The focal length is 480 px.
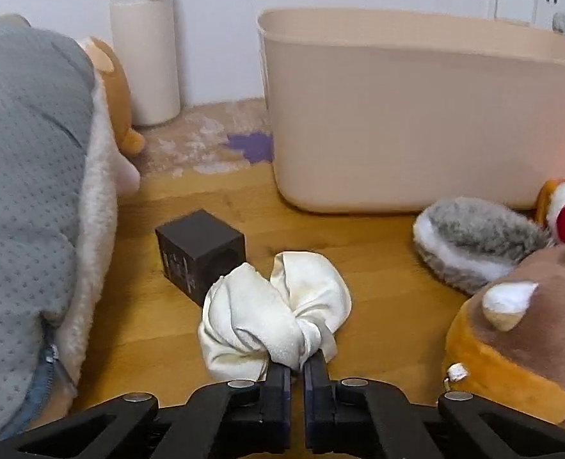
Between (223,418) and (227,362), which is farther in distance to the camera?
(227,362)

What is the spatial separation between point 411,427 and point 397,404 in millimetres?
11

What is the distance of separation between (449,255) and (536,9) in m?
0.553

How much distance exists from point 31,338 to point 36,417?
3.0 cm

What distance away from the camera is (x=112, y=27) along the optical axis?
0.430 meters

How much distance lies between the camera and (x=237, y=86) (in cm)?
55.1

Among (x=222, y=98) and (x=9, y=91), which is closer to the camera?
(x=9, y=91)

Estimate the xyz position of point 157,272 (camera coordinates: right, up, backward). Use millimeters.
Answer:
(-73, -25, -271)

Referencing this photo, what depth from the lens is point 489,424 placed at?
0.270 feet

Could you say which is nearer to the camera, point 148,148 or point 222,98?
point 148,148

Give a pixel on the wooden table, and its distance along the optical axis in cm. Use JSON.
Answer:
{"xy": [361, 276], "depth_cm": 26.7}

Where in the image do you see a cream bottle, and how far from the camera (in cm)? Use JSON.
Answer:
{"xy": [144, 38], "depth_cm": 43.5}

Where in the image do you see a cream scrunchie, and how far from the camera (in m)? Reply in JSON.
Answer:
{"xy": [275, 324], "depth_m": 0.132}

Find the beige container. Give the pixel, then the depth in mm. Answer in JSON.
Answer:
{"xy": [445, 116], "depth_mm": 270}

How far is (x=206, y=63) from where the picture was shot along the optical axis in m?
0.527

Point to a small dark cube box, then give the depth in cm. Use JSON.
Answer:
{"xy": [198, 257], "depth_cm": 23.1}

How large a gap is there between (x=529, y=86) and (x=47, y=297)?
0.280 m

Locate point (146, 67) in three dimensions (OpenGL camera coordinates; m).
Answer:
(-0.138, 0.164, -0.452)

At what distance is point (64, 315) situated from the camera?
171 mm

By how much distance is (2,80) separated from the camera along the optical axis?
191 mm

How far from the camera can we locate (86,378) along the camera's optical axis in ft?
0.663

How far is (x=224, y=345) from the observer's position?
0.454 feet
